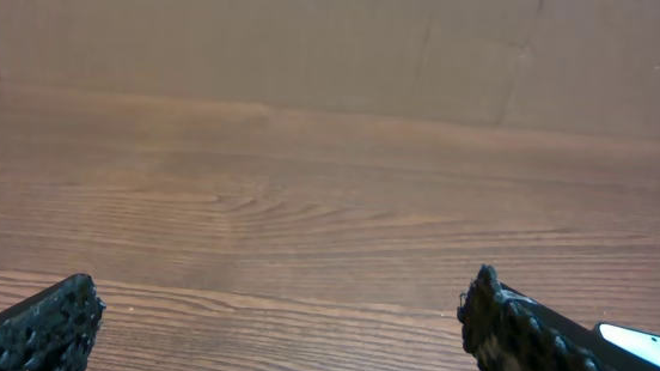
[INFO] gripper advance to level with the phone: 119 millimetres.
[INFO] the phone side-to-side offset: Right 258 millimetres.
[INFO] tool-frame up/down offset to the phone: Down 169 millimetres.
